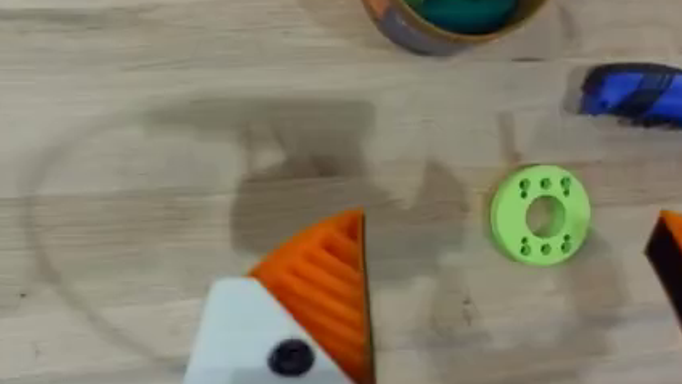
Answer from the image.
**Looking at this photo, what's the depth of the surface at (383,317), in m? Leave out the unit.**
0.507

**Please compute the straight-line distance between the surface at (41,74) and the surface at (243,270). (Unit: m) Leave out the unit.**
0.213

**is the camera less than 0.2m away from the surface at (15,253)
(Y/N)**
N.

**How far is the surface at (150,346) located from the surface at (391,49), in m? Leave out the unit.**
0.317

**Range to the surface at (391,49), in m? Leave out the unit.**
0.503

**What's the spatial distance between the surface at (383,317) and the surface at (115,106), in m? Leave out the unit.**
0.278

